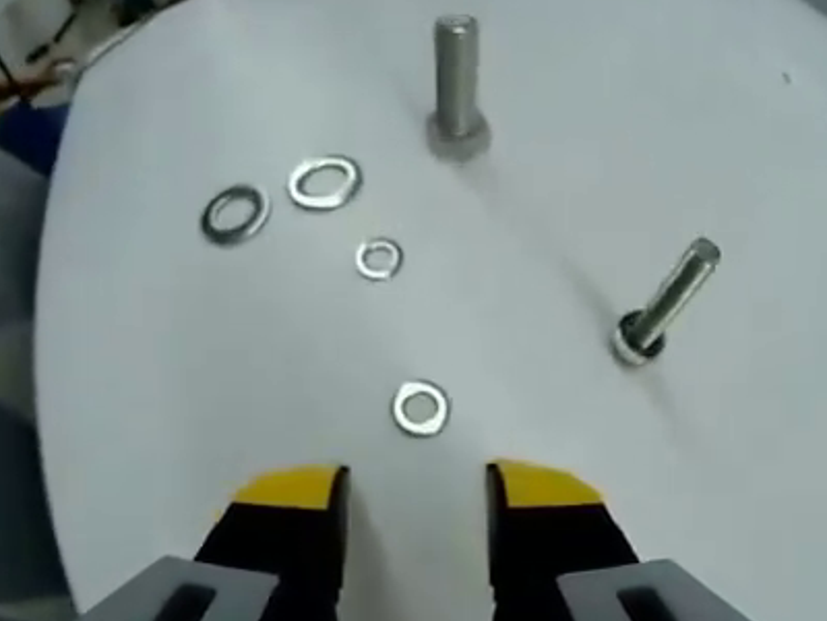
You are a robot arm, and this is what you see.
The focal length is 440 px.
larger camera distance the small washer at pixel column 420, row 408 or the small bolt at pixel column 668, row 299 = small washer
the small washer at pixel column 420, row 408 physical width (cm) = 2
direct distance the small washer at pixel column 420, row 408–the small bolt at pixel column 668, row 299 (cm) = 8
